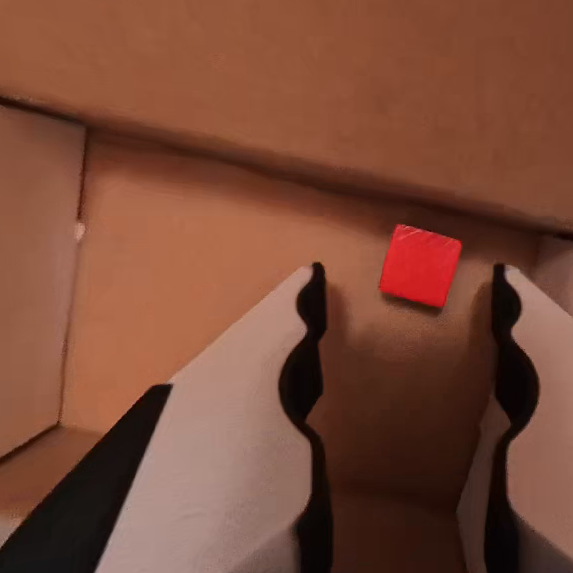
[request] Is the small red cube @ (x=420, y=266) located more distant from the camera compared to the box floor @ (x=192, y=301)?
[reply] No.
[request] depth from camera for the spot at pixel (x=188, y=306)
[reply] Approximately 195 millimeters.
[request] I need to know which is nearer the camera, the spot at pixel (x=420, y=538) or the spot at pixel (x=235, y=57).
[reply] The spot at pixel (x=235, y=57).
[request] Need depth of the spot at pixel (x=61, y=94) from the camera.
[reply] Approximately 135 millimeters.
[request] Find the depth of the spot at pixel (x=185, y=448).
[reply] Approximately 84 millimeters.
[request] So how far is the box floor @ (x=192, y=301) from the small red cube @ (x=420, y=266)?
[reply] Approximately 78 millimeters.
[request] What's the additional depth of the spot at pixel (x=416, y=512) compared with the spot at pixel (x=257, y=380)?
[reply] Approximately 86 millimeters.
